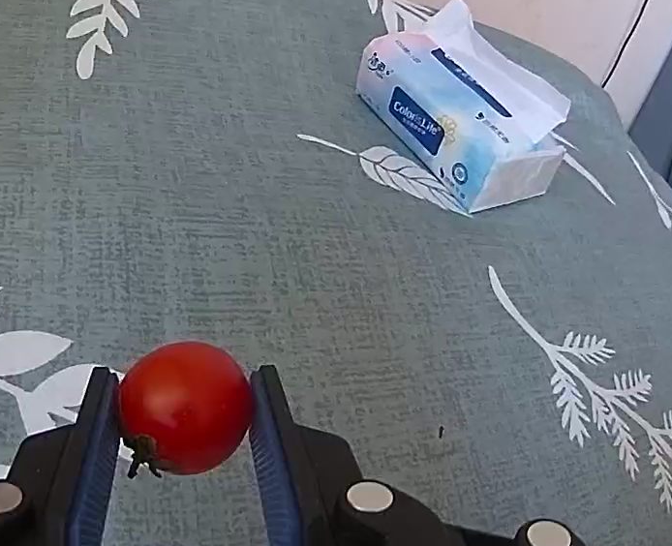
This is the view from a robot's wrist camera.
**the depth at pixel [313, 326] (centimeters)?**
about 25.4 cm

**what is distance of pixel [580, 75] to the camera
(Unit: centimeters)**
about 57.6 cm

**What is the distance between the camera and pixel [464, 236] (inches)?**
about 13.1 in

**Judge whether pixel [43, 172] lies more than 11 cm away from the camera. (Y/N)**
Y

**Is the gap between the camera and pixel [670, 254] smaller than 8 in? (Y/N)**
N

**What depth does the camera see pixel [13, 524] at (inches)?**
about 2.7 in

